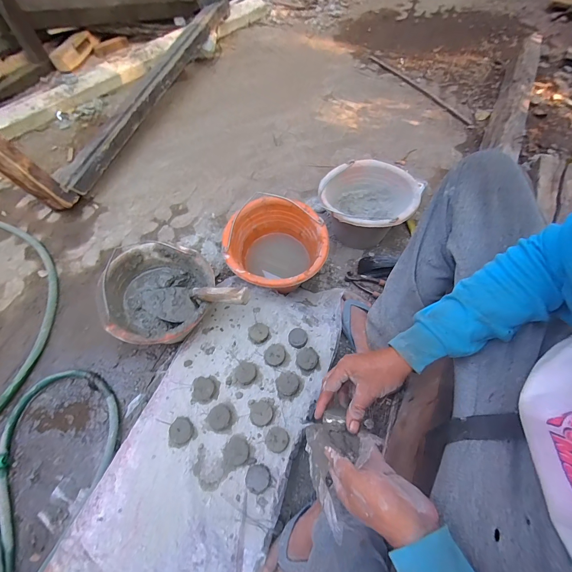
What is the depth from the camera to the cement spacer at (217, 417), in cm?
62.0
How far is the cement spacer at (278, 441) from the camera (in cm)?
59.9
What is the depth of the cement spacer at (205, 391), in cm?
65.3
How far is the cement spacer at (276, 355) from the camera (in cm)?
68.6
